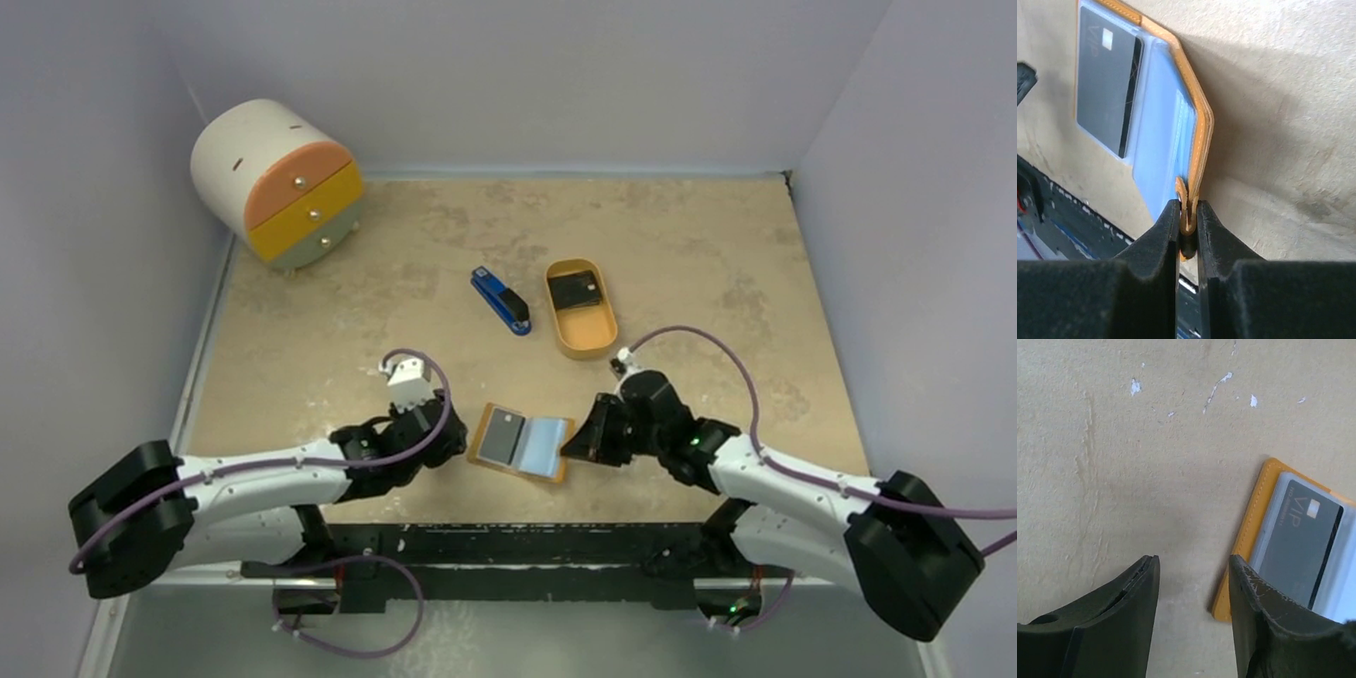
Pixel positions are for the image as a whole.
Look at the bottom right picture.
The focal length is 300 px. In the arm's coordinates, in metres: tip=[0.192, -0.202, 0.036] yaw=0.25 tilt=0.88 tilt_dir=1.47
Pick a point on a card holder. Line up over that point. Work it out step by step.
Card holder: pixel (1256, 524)
Spot straight below the gripper: (1176, 554)
Offset right in the picture ≈ 0.049 m
Offset up in the picture ≈ 0.016 m
Picture right, in the arm's axes = (cos(yaw), sin(yaw)) = (cos(0.25), sin(0.25)) = (0.969, 0.247)
Picture up, in the arm's axes = (-sin(yaw), cos(yaw)) = (-0.247, 0.969)
Move = offset right × picture right + offset up × picture up = 0.049 × (0.969, 0.247) + 0.016 × (-0.247, 0.969) = (0.044, 0.028) m
Goal = tip + move = (0.192, -0.202) + (0.044, 0.028) = (0.236, -0.174) m
Length of the move = √(0.044² + 0.028²) = 0.052 m
Lined up before moving (within 0.02 m)? 0.052 ≥ 0.02, so no
